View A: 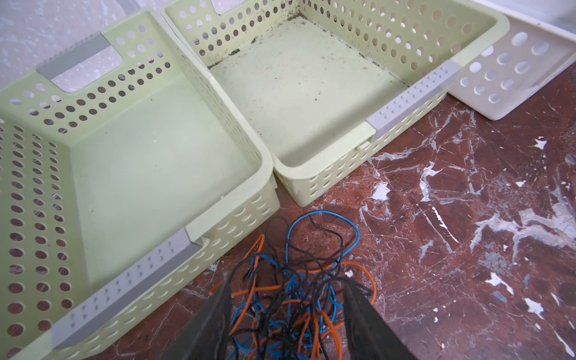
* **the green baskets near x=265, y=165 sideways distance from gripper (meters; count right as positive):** -0.014
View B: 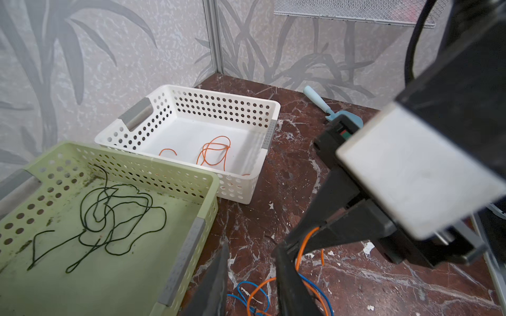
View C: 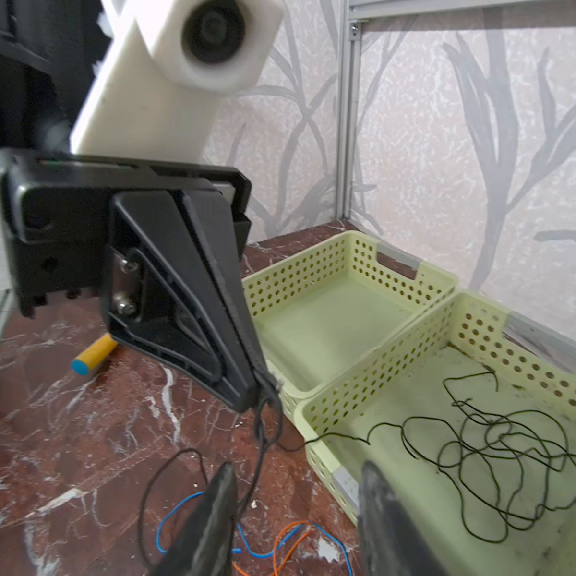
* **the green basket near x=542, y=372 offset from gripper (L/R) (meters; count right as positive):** 0.289
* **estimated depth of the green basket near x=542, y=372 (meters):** 0.380
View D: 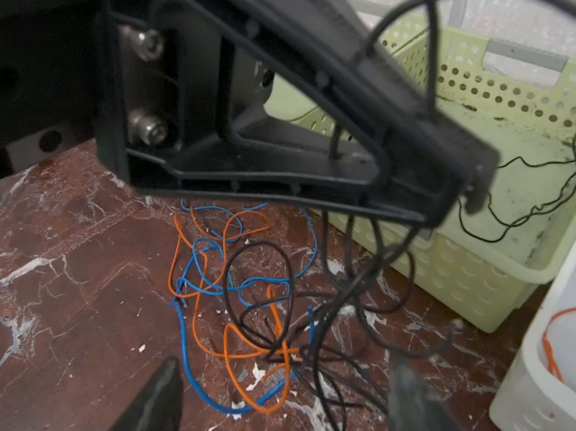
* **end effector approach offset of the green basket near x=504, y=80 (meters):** 0.366
